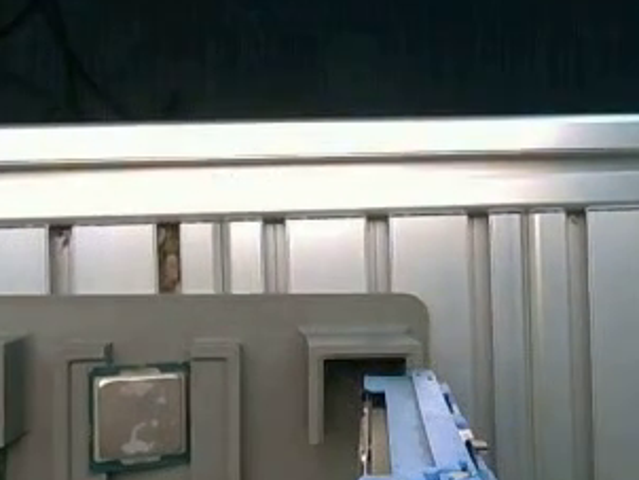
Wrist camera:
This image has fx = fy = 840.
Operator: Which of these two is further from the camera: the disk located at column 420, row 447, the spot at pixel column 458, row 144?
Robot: the spot at pixel column 458, row 144
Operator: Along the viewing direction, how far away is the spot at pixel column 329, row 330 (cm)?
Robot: 30.8 centimeters
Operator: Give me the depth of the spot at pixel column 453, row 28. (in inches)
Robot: 46.1 inches
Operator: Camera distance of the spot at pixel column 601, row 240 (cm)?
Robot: 32.9 centimeters
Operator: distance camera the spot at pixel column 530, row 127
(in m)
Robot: 0.328 meters
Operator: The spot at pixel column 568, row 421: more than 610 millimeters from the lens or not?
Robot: no
